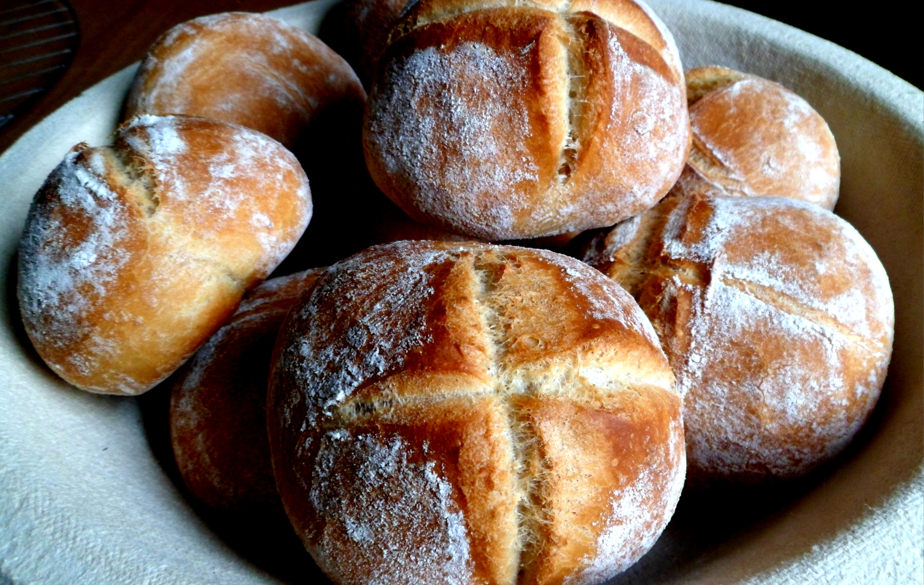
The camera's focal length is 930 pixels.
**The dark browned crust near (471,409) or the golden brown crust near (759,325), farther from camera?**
the golden brown crust

